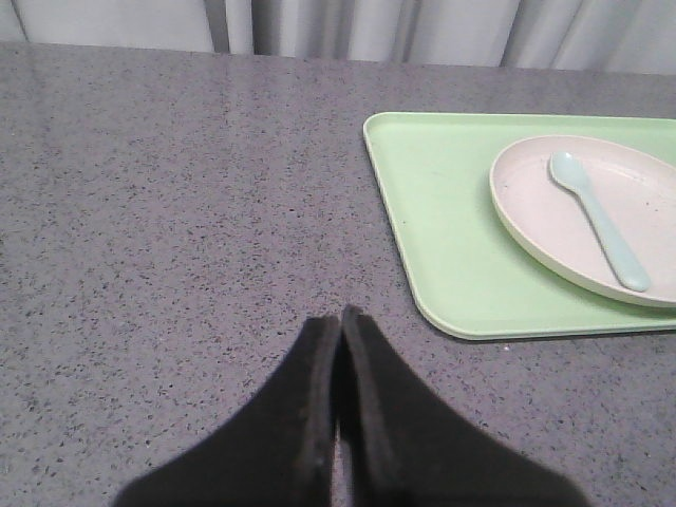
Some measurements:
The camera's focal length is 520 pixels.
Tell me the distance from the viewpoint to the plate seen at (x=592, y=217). Roughly 420 mm.
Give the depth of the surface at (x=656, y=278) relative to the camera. About 384 mm.
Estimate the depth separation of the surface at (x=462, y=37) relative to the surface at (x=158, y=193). About 221 mm further away.
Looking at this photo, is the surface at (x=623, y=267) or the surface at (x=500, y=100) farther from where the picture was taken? The surface at (x=500, y=100), by depth.
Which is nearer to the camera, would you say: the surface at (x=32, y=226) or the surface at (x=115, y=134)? The surface at (x=32, y=226) is nearer.
